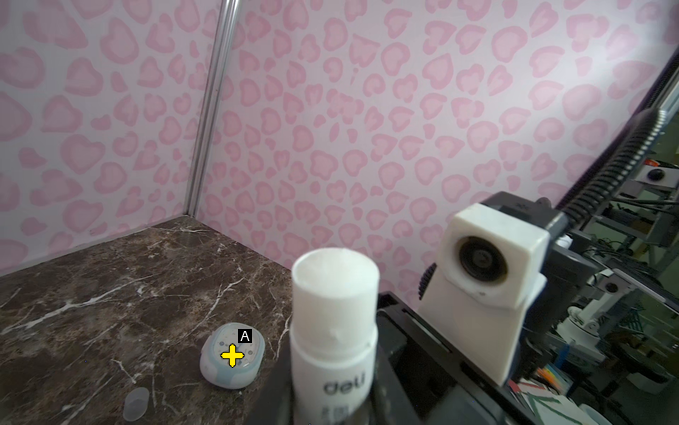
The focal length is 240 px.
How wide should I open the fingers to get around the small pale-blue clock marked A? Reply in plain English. The estimated width of the small pale-blue clock marked A is 3.9 inches.
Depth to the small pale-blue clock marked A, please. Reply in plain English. From the lens, the small pale-blue clock marked A is about 15.9 inches away.
